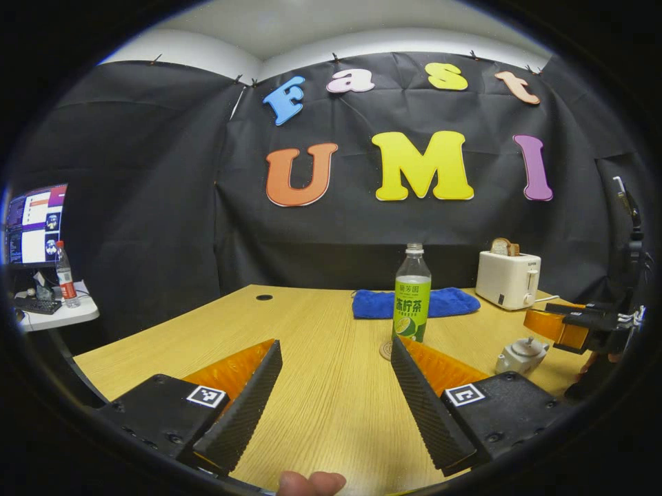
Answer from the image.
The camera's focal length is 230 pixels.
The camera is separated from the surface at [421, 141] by 64.3 centimeters.
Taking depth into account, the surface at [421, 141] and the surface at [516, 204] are 43.1 centimeters apart.
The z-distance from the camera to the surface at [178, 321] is 40.1 centimeters.
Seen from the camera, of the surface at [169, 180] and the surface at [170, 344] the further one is the surface at [169, 180].
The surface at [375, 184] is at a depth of 69.5 centimeters.
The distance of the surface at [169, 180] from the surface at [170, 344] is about 70.2 centimeters.
